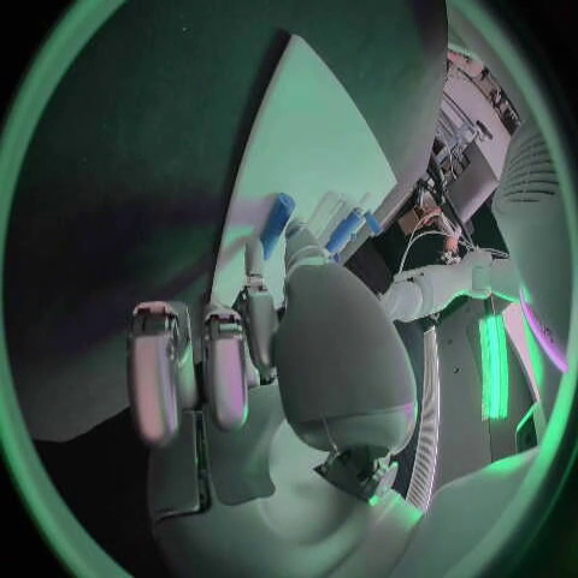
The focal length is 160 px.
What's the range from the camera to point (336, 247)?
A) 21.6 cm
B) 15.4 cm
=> A
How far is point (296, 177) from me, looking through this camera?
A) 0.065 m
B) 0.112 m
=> B
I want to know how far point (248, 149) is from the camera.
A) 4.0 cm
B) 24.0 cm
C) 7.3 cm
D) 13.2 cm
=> C
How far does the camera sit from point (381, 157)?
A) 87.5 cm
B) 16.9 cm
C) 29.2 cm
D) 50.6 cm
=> B
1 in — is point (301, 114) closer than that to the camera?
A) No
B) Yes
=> A
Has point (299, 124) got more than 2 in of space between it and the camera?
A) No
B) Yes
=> B
